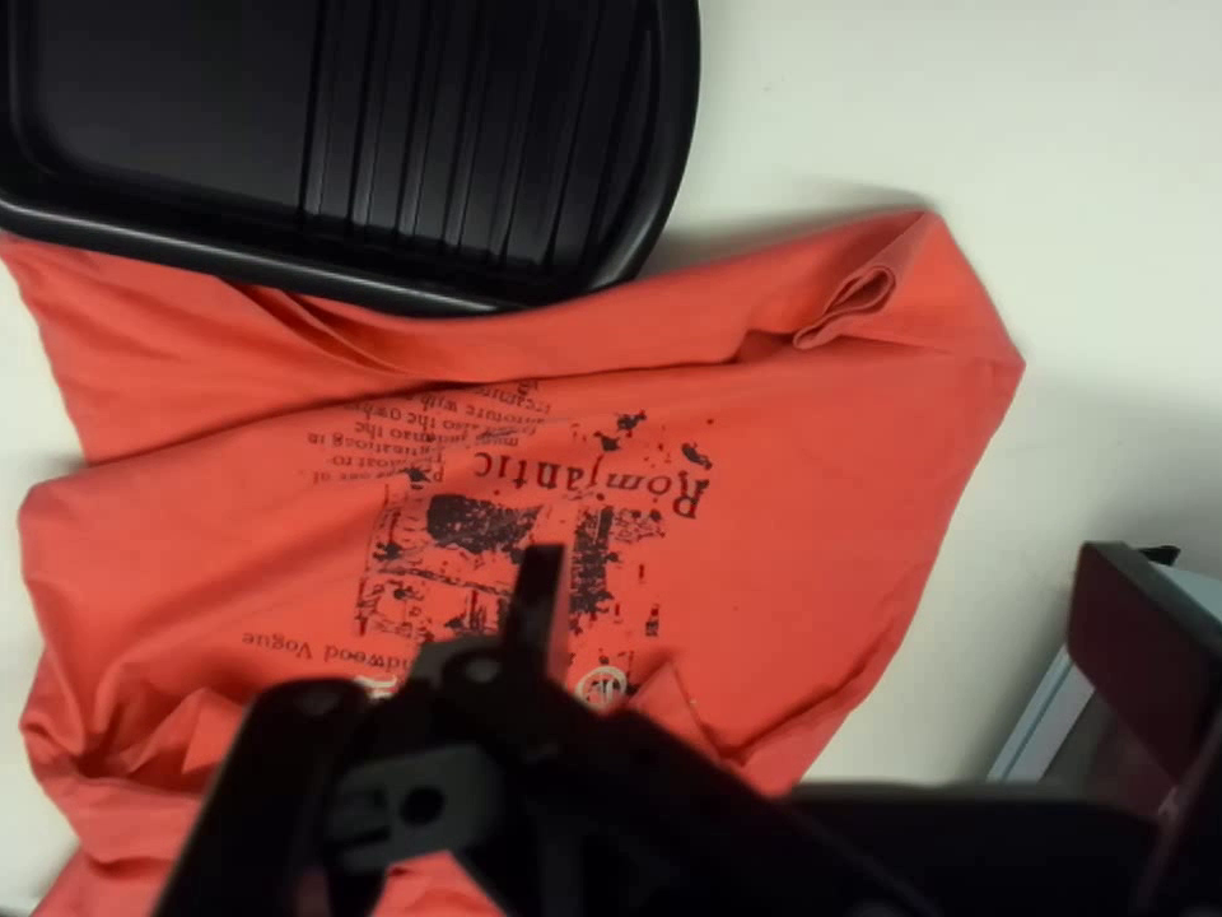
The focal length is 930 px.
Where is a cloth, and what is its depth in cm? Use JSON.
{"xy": [722, 422], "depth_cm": 39.0}
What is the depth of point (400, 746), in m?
0.111
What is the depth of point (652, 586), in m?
0.424
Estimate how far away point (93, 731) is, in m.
0.409
